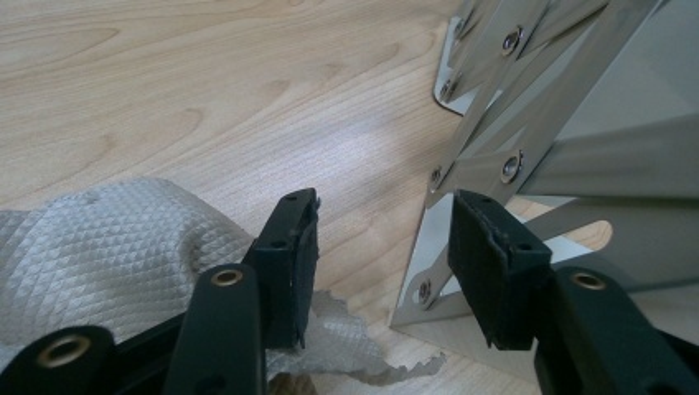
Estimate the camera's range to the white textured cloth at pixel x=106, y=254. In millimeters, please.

111mm

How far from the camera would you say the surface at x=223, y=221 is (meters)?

0.109m

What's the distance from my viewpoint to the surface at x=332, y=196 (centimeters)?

18.5cm

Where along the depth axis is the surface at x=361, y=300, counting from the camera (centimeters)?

17.0cm

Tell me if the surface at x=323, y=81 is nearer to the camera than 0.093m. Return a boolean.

false

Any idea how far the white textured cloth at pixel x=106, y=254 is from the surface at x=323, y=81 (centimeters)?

14.6cm

